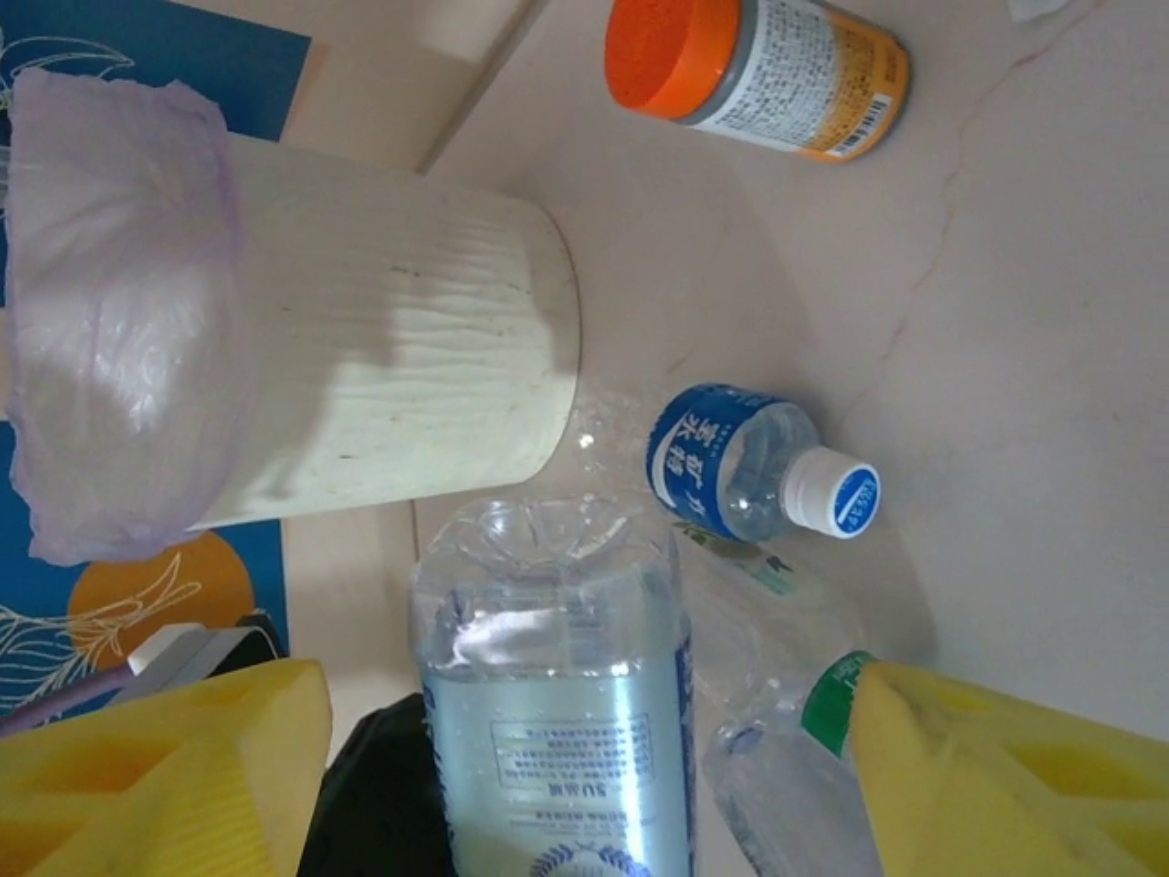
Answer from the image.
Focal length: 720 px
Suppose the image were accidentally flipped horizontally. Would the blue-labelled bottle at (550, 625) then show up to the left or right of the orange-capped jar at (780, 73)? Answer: right
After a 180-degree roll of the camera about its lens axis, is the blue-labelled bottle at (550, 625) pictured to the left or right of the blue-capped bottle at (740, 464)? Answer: right
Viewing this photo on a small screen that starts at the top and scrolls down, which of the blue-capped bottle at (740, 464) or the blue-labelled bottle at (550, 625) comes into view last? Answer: the blue-labelled bottle
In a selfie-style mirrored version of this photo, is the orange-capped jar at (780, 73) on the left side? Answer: yes
